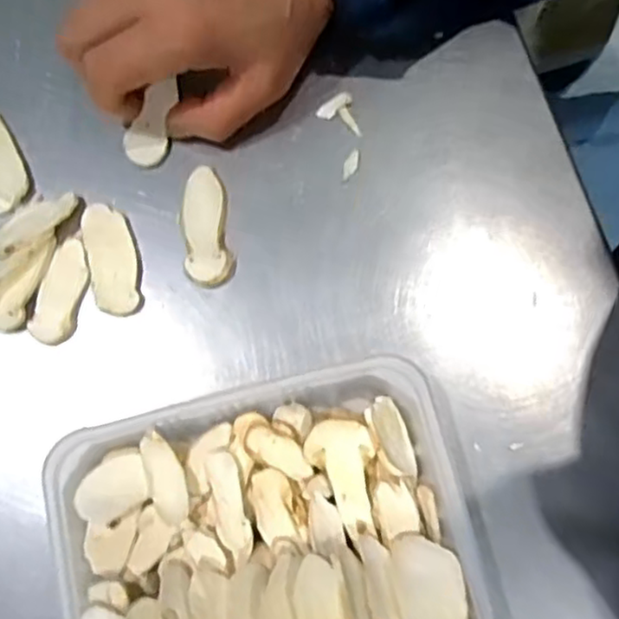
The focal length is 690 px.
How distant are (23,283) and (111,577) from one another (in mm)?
135

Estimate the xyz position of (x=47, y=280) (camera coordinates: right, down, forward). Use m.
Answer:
(-0.122, -0.013, 0.320)

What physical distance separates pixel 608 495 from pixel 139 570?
197mm

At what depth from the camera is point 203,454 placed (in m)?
0.286

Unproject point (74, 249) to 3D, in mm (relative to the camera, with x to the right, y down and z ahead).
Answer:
(-110, -28, 323)

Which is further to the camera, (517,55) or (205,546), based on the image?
(517,55)

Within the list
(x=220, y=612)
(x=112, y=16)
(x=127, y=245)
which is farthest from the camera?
(x=127, y=245)

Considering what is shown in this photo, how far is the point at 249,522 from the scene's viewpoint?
0.279 m

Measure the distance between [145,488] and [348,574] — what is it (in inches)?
3.51

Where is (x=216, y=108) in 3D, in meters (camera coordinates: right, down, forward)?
(-0.042, -0.091, 0.316)

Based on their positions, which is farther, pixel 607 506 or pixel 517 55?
pixel 517 55

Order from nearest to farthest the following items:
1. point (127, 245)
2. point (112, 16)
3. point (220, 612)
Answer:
point (220, 612), point (112, 16), point (127, 245)

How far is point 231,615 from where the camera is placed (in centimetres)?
26.1

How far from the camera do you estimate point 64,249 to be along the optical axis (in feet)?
1.059

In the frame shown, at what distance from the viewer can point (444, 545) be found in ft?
0.894

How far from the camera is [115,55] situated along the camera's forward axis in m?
0.291

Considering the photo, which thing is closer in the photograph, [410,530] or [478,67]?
[410,530]

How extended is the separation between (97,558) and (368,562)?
0.359ft

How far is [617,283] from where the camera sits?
31.4cm

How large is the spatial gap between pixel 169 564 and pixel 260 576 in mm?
38

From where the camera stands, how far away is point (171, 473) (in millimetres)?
282

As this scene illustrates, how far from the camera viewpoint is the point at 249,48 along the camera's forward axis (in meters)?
0.292

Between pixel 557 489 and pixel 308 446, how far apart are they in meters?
0.108
